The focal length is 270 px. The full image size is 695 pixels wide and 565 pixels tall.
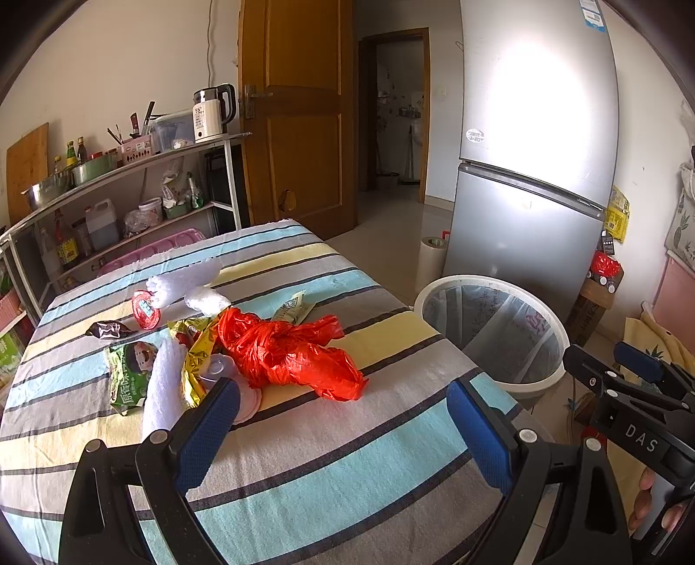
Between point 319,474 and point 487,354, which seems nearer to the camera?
point 319,474

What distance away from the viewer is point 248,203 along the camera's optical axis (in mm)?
1194

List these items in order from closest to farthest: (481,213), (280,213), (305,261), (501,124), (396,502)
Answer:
(396,502) → (305,261) → (501,124) → (481,213) → (280,213)

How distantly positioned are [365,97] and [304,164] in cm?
188.6

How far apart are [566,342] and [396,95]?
3803 millimetres

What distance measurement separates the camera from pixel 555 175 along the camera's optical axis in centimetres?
47.9

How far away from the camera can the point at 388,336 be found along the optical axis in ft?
0.802

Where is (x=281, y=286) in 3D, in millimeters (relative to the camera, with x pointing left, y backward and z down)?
(75, -314, -21)

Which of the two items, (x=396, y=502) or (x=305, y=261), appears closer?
(x=396, y=502)

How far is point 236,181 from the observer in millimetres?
1136

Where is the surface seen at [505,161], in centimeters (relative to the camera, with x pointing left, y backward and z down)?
(-45.0, -56.8, -39.8)

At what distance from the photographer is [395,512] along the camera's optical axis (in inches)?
4.66

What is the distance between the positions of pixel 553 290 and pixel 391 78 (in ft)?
11.465

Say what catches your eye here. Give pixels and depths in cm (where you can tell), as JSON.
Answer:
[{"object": "wooden door", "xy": [299, 108], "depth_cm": 111.0}, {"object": "kettle", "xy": [213, 113], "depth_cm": 73.8}, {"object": "gold foil wrapper", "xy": [197, 347], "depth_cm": 17.3}, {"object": "green snack packet", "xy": [130, 370], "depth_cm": 16.7}, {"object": "striped tablecloth", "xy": [304, 456], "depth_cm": 15.1}, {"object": "dark candy wrapper", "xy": [107, 329]}]

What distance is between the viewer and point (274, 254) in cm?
39.0

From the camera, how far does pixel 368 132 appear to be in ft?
8.466

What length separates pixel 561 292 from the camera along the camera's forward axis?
1.969 feet

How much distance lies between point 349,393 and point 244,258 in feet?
0.965
